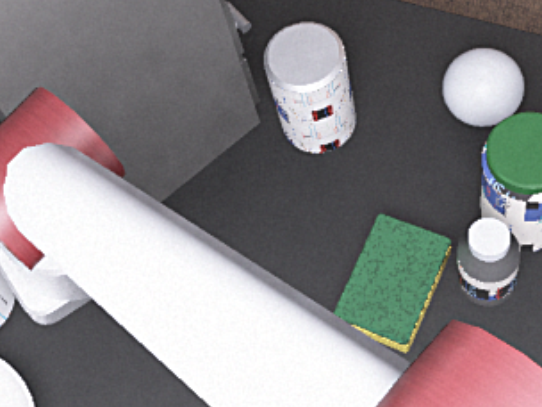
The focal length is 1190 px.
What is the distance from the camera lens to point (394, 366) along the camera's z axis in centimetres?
35.0

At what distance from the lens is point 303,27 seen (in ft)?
3.23

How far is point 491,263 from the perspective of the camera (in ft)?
3.05

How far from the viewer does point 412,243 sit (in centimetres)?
100.2

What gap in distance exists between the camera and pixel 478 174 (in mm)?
1046

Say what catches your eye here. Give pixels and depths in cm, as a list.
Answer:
- bottle [487,263]: 93.0 cm
- can [311,86]: 96.4 cm
